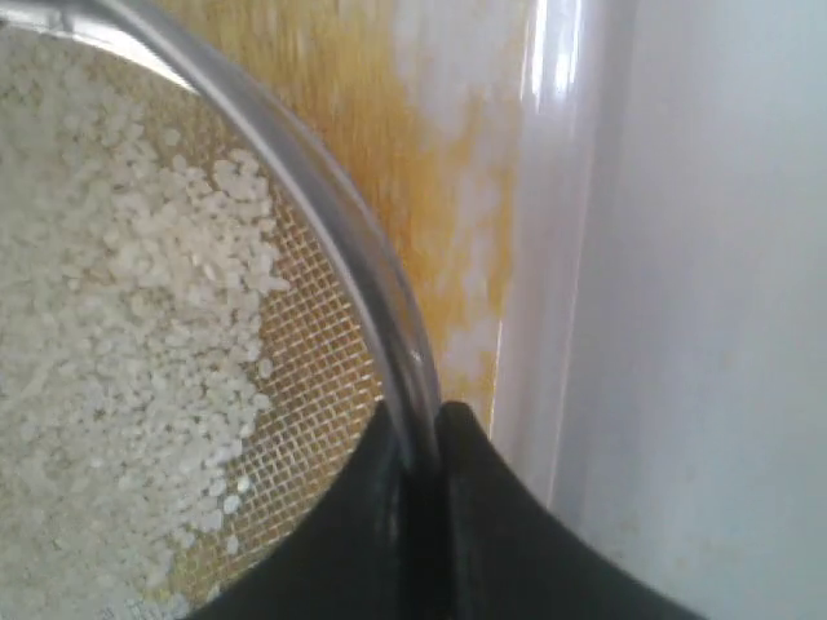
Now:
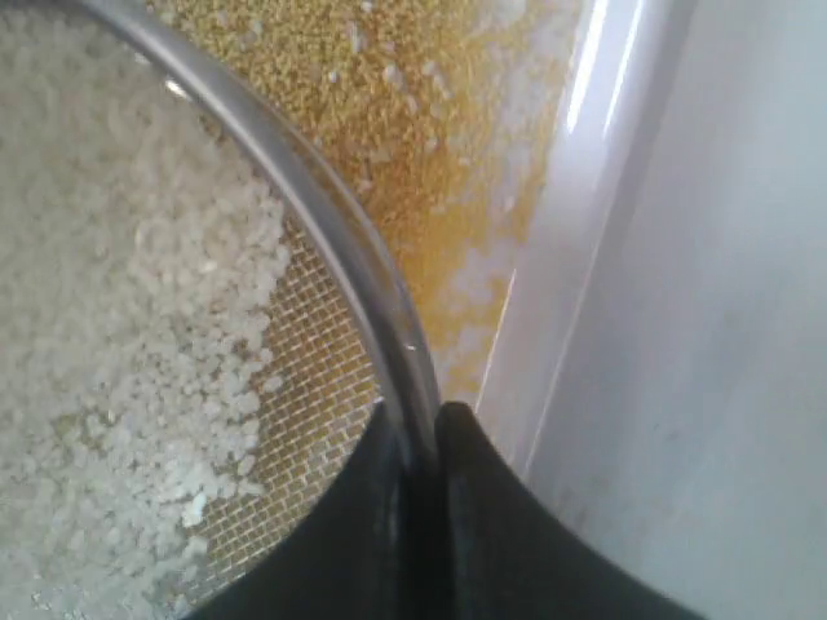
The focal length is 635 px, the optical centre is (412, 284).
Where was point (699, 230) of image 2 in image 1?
[693, 293]
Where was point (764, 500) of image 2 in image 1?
[806, 565]
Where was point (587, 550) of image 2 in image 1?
on the gripper
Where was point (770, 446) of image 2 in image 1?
[804, 508]
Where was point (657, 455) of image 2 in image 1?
[685, 527]
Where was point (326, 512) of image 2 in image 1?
on the gripper
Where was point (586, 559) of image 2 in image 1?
on the gripper
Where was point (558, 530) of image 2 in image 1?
on the gripper
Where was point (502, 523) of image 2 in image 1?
on the gripper
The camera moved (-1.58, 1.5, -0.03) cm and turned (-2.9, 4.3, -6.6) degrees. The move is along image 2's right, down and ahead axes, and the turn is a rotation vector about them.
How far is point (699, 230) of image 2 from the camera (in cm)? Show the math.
Match in image 1: (693, 293)
Lens distortion: small
Corrected for the turn = (693, 293) rotated by (2.9, -4.3, 6.6) degrees = (637, 290)
Shift in x = 637 − 699 = -62 px
Pixels from centre = 637 − 412 = 225 px
Depth = (focal length × move right − pixels from centre × move ahead) ÷ shift = (635 × (-1.58) − 225 × (-0.03)) ÷ (-62) = (-1003.3 − (-6.75)) ÷ (-62) = -996.55 ÷ (-62) = 16.1 cm
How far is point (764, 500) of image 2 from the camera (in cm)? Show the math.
Match in image 1: (806, 565)
Lens distortion: small
Corrected for the turn = (806, 565) rotated by (2.9, -4.3, 6.6) degrees = (705, 555)
Shift in x = 705 − 764 = -59 px
Pixels from centre = 705 − 412 = 293 px
Depth = (focal length × move right − pixels from centre × move ahead) ÷ shift = (635 × (-1.58) − 293 × (-0.03)) ÷ (-59) = (-1003.3 − (-8.79)) ÷ (-59) = -994.51 ÷ (-59) = 16.9 cm
